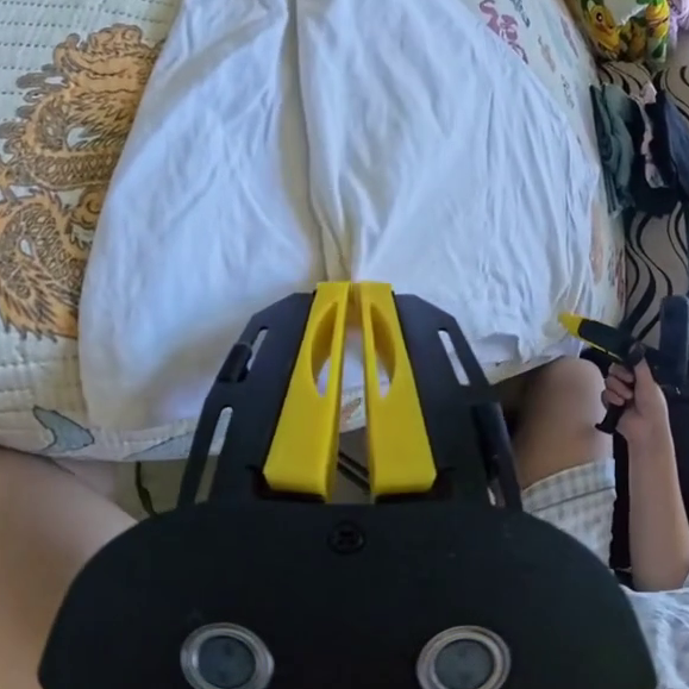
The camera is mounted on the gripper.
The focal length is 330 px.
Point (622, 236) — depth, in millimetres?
834

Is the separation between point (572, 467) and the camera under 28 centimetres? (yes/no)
no

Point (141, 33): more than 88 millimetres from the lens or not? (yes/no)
yes

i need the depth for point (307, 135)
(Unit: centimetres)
17.2

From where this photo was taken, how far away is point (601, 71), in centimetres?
72.8

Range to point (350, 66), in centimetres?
17.3

